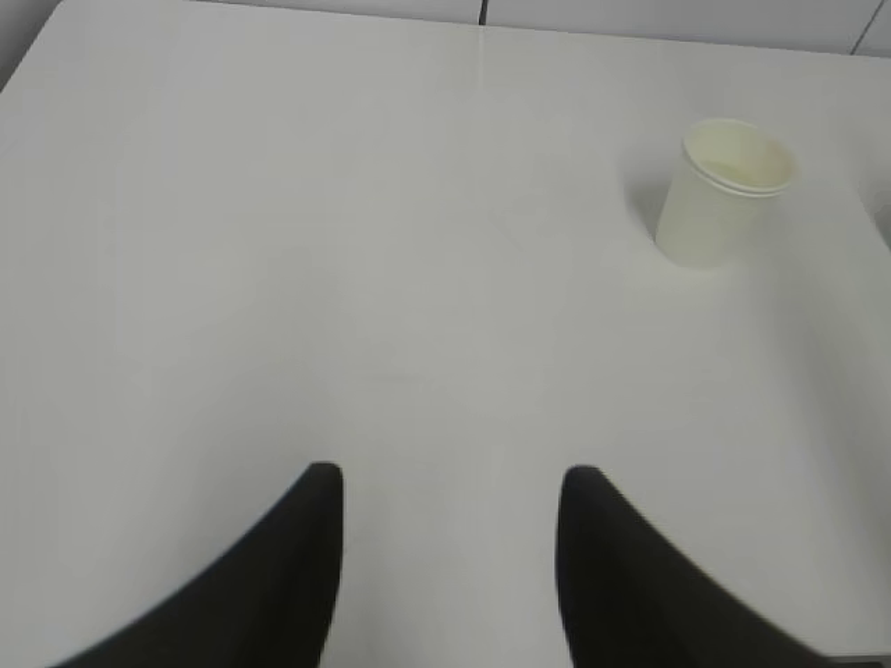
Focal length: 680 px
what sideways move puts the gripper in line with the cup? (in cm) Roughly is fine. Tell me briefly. The side offset from the fingertips to the cup works out to 20 centimeters right.
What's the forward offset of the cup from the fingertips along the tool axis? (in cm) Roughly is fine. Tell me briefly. Along the tool axis, the cup sits beyond the tool tip by 39 centimeters.
